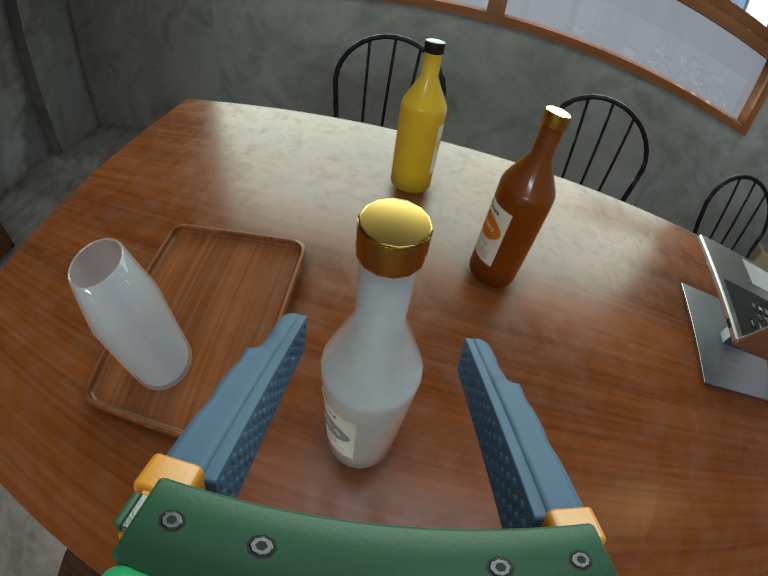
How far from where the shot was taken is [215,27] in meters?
1.45

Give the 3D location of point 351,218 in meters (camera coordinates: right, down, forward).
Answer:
(-0.051, -0.108, 0.587)

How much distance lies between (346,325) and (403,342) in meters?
0.03

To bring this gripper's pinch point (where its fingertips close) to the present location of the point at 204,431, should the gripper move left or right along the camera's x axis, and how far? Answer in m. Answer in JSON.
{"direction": "left", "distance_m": 0.043}

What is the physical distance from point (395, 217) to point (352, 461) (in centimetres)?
27.1

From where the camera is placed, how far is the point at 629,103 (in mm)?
1240

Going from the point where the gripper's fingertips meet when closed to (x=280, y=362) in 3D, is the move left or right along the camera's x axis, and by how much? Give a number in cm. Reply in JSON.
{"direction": "left", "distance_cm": 3.4}

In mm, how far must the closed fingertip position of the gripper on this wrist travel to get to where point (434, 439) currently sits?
266

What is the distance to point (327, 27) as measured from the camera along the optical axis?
138.0 centimetres

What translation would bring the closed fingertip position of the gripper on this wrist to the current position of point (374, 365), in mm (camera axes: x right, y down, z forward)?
(-5, 16, 33)

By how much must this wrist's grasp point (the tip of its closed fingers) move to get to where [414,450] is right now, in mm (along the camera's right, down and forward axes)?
(32, 147, 211)

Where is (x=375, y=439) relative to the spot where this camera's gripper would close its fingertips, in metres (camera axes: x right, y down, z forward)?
(-0.006, 0.089, 0.105)

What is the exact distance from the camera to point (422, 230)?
144 millimetres

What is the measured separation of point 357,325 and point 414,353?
0.04 metres

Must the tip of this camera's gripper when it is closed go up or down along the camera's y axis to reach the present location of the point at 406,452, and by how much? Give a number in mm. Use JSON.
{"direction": "down", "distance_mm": 148}

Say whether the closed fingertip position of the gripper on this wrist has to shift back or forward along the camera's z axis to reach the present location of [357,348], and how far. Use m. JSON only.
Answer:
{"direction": "forward", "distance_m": 0.031}

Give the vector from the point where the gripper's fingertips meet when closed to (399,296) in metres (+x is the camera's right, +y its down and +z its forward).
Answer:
(0.007, -0.021, -0.002)

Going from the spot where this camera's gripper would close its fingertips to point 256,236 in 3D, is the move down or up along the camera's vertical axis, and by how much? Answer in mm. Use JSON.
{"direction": "up", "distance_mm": 98}

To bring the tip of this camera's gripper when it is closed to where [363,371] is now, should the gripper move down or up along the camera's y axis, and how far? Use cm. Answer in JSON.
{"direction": "down", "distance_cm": 2.0}

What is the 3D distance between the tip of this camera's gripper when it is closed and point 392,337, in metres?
0.03
